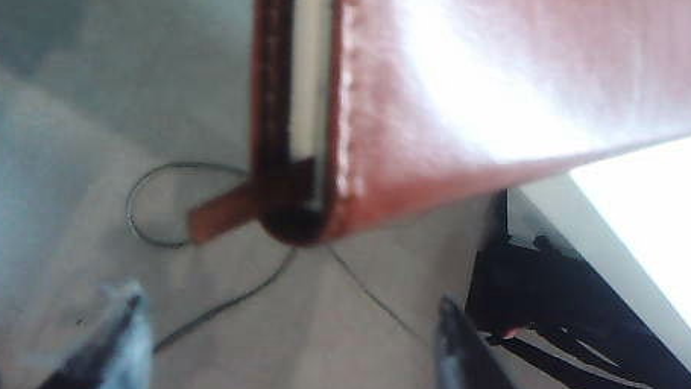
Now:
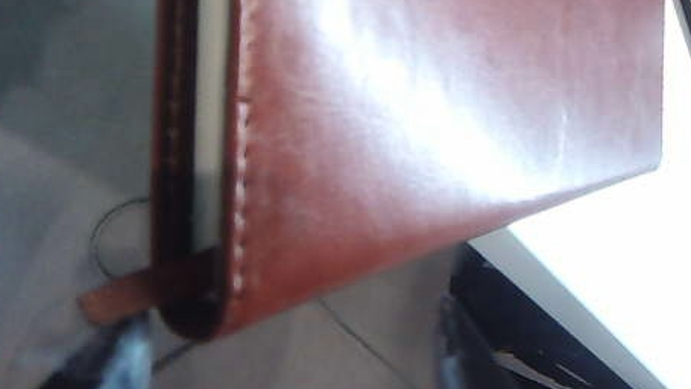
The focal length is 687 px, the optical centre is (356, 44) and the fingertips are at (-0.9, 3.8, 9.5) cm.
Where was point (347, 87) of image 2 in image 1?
[443, 2]
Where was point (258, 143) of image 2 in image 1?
[364, 49]
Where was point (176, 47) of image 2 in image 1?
out of view
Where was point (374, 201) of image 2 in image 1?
[464, 124]
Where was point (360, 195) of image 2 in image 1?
[453, 115]
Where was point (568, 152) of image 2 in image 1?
[641, 99]
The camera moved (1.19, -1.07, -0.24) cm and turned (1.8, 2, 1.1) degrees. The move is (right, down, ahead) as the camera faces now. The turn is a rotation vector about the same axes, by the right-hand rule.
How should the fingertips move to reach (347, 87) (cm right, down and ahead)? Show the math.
Match in image 1: (443, 2)
Lens distortion: small
Without the rotation = (443, 2) rotated by (-1.8, -2, -1.1) degrees = (418, 22)
Parallax in x = 418 − 347 = 71 px
Pixels from centre = 418 − 356 = 62 px
Depth = (focal length × move right − pixels from centre × move ahead) ÷ parallax = (687 × 1.19 − 62 × (-0.24)) ÷ 71 = (817.53 − (-14.88)) ÷ 71 = 832.41 ÷ 71 = 11.7 cm
Right of the camera = (x − centre x) × depth ÷ focal length = (347 − 356) × 11.7 ÷ 687 = -0.2 cm
Down from the camera = (y − centre y) × depth ÷ focal length = (87 − 44) × 11.7 ÷ 687 = 0.7 cm
From the fingertips = (right, down, depth) − fingertips = (-0.2, 0.7, 11.7) − (-0.9, 3.8, 9.5) = (0.7, -3.1, 2.2) cm
If I closed now, would that point be between the fingertips? no
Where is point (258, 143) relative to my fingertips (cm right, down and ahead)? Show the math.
Match in image 1: (364, 49)
Lens distortion: small
Without the rotation = (364, 49) rotated by (-1.8, -2, -1.1) degrees = (340, 71)
Parallax in x = 340 − 258 = 82 px
Pixels from centre = 340 − 356 = -16 px
Depth = (focal length × move right − pixels from centre × move ahead) ÷ parallax = (687 × 1.19 − (-16) × (-0.24)) ÷ 82 = (817.53 − 3.84) ÷ 82 = 813.69 ÷ 82 = 9.9 cm
Right of the camera = (x − centre x) × depth ÷ focal length = (258 − 356) × 9.9 ÷ 687 = -1.4 cm
Down from the camera = (y − centre y) × depth ÷ focal length = (143 − 44) × 9.9 ÷ 687 = 1.4 cm
From the fingertips = (right, down, depth) − fingertips = (-1.4, 1.4, 9.9) − (-0.9, 3.8, 9.5) = (-0.5, -2.4, 0.4) cm
If I closed now, would that point be between the fingertips? no
